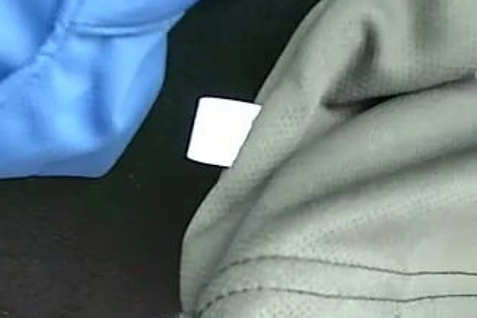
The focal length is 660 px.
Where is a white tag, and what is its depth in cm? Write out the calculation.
Pixel: (222, 126)
Opposite edges: (215, 164), (230, 100)
Size in pixels = √((230 - 215)² + (164 - 100)²) = 66 px
Physical size ≈ 2.0 cm
Depth = focal length × physical size / size in pixels = 660 × 2.0 / 66 = 20.0 cm
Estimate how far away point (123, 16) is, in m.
0.12
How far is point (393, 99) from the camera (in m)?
0.17
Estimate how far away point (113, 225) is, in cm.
21.5
